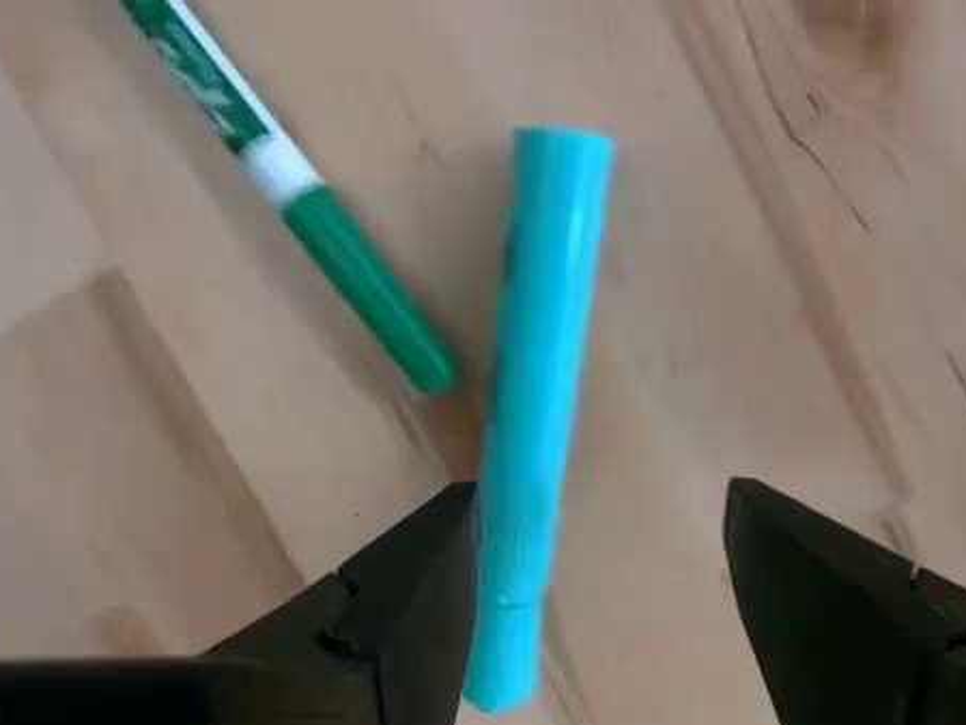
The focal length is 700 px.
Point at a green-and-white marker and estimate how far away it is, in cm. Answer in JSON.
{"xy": [285, 175], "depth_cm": 13.6}
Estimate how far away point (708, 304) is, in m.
0.141
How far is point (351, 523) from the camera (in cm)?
16.0
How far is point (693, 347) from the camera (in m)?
0.143
